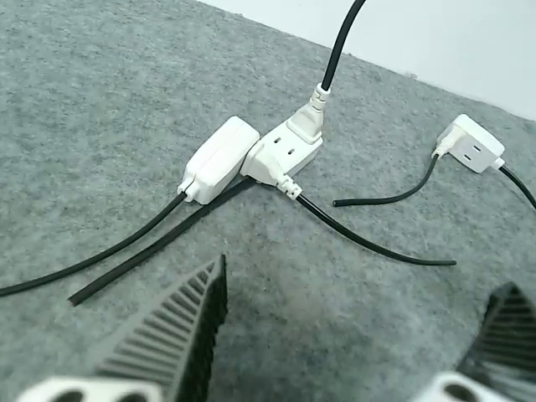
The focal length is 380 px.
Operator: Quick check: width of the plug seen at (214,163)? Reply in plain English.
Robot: About 2.5 cm across.
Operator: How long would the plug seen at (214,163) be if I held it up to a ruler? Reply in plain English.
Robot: Maybe 5.7 cm.
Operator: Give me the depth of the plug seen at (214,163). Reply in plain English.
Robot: Somewhere near 20.3 cm.
